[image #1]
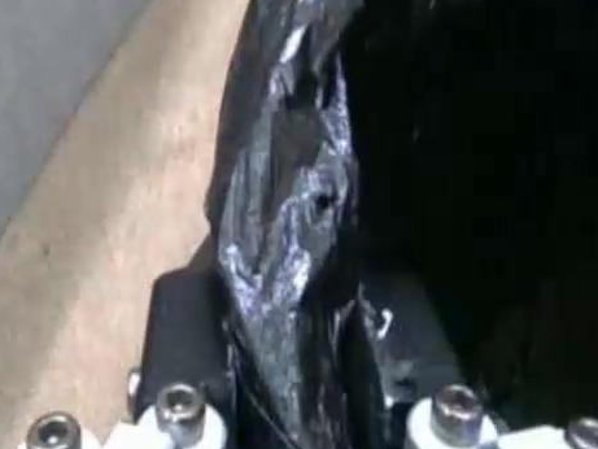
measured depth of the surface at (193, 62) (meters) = 0.52
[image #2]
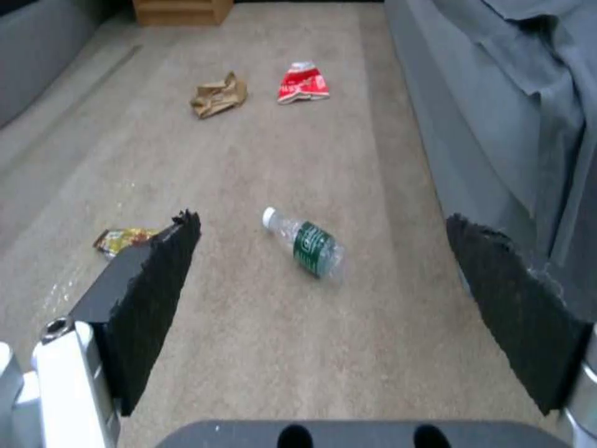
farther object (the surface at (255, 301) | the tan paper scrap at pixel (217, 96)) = tan paper scrap at pixel (217, 96)
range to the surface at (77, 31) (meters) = 1.25
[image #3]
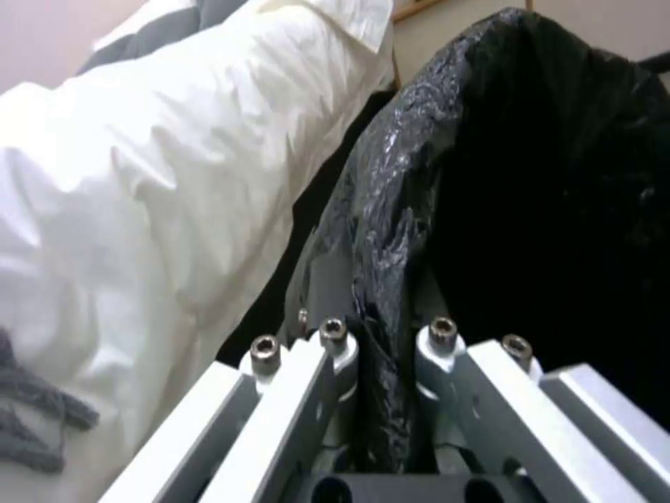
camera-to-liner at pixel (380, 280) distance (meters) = 0.10
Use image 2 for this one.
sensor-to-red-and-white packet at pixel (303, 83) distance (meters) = 0.98
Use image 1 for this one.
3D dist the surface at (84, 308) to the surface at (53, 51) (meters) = 0.14
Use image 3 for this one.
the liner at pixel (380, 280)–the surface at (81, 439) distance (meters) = 0.29
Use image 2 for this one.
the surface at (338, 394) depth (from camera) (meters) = 0.44
